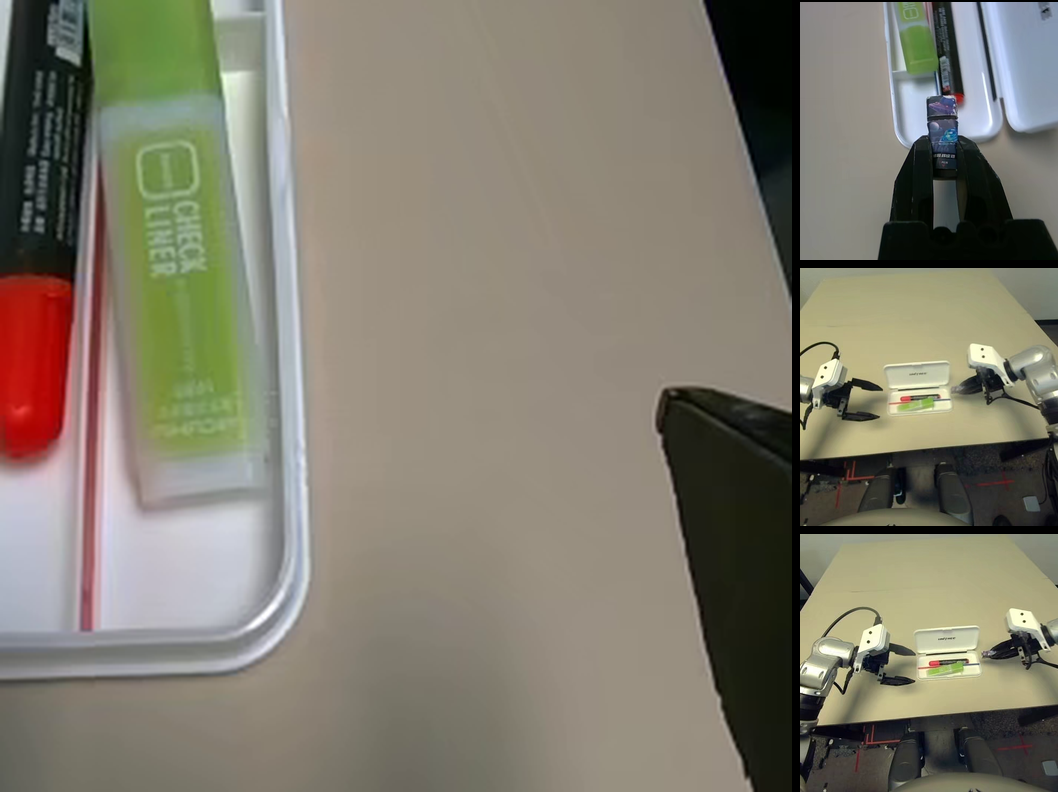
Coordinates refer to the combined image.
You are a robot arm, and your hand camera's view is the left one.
Along the viewing direction, how far away is the light-green stick near (170, 220)? Reply in plain English.
Answer: Roughly 8.8 inches.
please estimate depth for pixel (310, 360)
Reply in plain English.
Answer: It's about 9.0 inches away.
What is the distance between the camera and the red marker near (34, 238)? Reply in plain English.
Answer: 8.7 inches or so.
Give me the depth of pixel (123, 102). Reply in plain English.
Answer: I'd estimate 9.0 inches.
